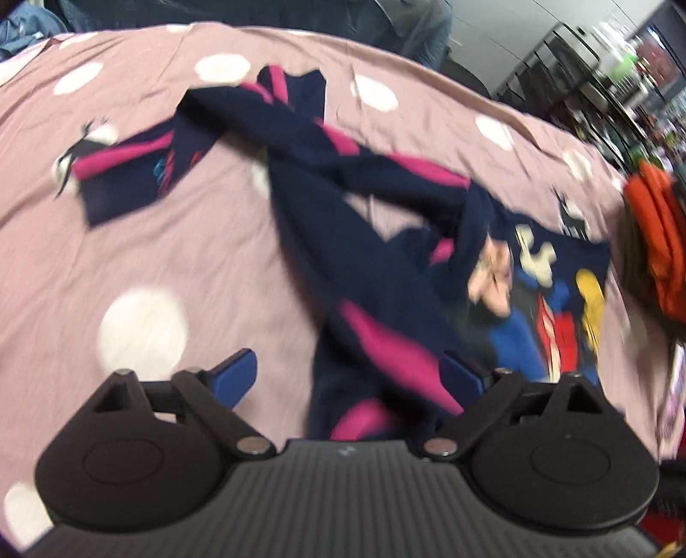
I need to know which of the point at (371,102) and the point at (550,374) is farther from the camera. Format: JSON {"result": "point at (371,102)"}
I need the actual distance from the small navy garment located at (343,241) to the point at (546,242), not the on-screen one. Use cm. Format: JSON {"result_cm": 26.6}
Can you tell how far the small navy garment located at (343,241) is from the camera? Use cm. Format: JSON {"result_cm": 23.7}
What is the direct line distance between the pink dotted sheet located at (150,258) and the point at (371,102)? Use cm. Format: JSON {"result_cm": 30.0}
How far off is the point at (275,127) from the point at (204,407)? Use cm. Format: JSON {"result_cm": 26.1}
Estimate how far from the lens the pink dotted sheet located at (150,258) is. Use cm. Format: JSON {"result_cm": 20.4}
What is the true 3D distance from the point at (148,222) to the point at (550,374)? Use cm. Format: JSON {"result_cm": 39.1}
